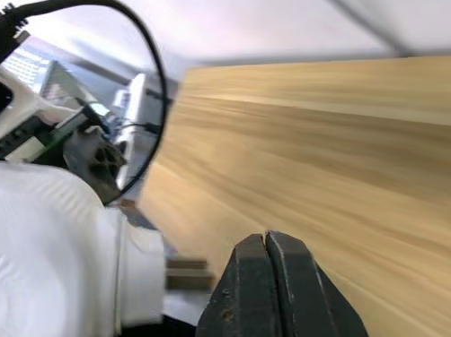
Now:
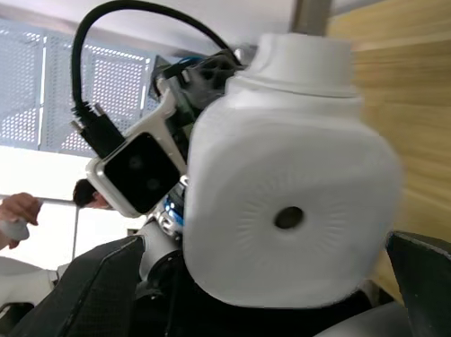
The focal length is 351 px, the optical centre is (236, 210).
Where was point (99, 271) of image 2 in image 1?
on the gripper
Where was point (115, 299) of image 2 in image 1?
on the gripper
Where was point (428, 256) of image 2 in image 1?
on the gripper
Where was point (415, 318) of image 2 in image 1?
on the gripper
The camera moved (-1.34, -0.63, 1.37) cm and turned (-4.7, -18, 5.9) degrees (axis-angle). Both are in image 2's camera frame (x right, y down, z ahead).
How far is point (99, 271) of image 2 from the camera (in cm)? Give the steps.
Same point in image 1: it moves with the camera, so can't triangulate
Estimated depth ≈ 7.3 cm
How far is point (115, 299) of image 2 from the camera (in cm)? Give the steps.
Same point in image 1: it moves with the camera, so can't triangulate
Estimated depth ≈ 8.0 cm
